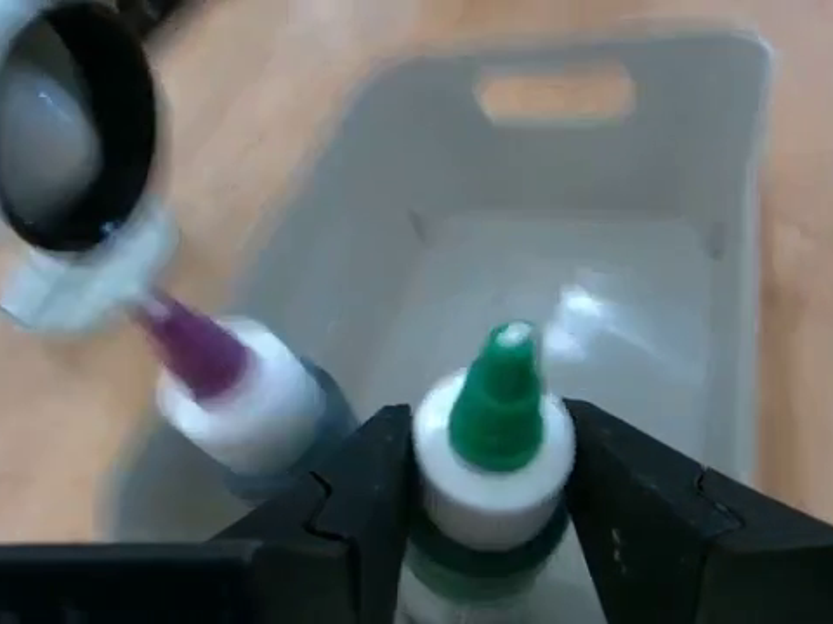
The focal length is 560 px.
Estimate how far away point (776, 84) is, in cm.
24.3
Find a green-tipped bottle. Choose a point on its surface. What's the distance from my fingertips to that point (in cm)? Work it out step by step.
Where the fingertips would meet: at (482, 416), depth ≈ 11.0 cm
Green-tipped bottle: at (497, 455), depth ≈ 8.2 cm
Ahead = object depth - fingertip depth = 8.2 - 11.0 = -2.8 cm
Right of the fingertips ≈ 0.0 cm
Down from the fingertips ≈ 0.1 cm
Total distance = sqrt(ahead^2 + right^2 + down^2) = sqrt((-2.8)^2 + 0.0^2 + 0.1^2) = 2.8 cm
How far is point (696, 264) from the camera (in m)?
0.202
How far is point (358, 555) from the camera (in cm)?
6.2
